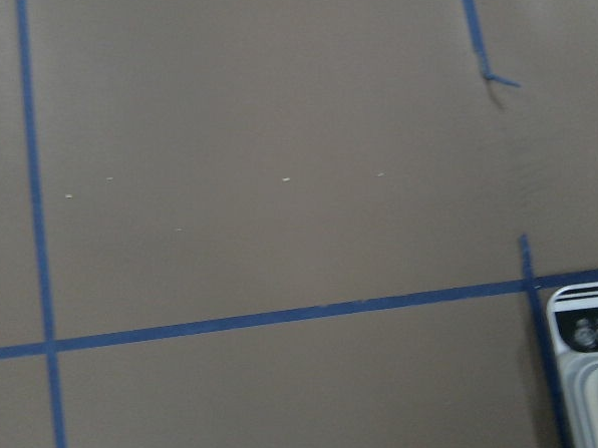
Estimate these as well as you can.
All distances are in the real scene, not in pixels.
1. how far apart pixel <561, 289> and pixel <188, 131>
12.9 inches
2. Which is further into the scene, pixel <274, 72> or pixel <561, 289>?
Pixel <274, 72>
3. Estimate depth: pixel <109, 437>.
15.1 inches
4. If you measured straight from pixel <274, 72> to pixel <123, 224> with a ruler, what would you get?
7.3 inches
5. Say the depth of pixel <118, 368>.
15.3 inches
